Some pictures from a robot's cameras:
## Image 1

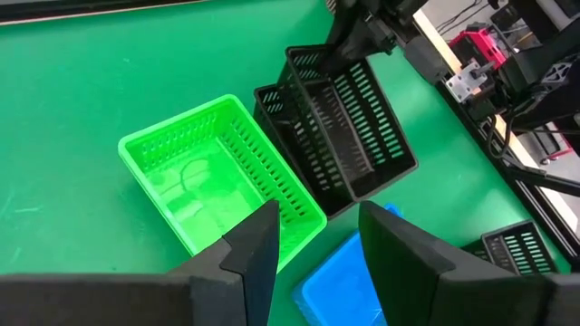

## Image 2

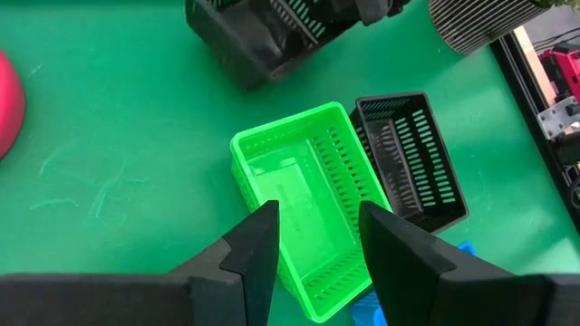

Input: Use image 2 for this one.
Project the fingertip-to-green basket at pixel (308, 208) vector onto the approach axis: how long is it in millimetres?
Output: 167 millimeters
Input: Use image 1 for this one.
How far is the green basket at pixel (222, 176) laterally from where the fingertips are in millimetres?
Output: Left by 83 millimeters
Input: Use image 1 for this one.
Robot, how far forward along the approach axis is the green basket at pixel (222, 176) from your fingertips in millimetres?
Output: 183 millimeters
